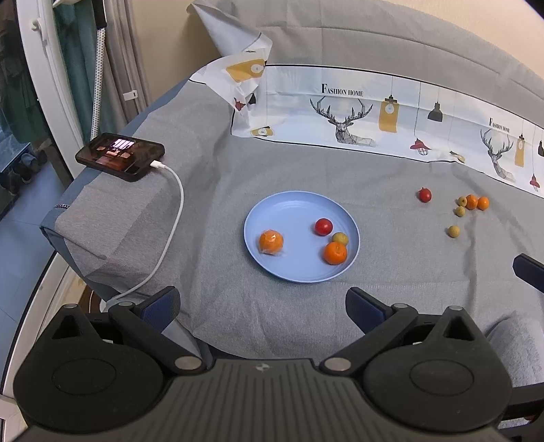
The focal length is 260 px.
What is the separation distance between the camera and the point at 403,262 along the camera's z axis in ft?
1.326

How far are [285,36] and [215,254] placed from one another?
2.014 feet

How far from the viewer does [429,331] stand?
0.075 meters

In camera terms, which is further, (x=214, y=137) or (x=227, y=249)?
(x=214, y=137)

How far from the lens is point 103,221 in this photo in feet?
0.833

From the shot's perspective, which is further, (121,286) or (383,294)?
(383,294)

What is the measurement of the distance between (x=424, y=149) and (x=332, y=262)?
20.60 inches

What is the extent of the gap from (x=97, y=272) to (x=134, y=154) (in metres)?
0.175

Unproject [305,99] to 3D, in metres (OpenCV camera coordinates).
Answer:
(0.102, -0.362, 0.692)

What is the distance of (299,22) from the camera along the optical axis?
0.552 meters

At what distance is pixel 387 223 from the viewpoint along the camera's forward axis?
0.466m

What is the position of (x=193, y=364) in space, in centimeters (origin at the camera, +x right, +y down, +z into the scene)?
(-2.0, 3.7, 5.6)

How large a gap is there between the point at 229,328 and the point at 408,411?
32.7 cm

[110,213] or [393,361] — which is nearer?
[393,361]

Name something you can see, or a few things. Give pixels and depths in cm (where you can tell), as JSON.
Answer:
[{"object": "red fruit", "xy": [323, 226], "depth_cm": 42.8}, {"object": "white cable", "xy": [173, 229]}, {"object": "printed sheet", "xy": [375, 112], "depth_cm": 68.1}, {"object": "small yellow fruit", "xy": [340, 238], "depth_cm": 41.1}, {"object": "blue plate", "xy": [289, 211], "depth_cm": 46.9}, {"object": "phone", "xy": [120, 156], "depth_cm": 31.4}]

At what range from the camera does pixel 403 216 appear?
478 millimetres

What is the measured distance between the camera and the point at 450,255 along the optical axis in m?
0.408

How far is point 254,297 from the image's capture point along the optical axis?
361 millimetres
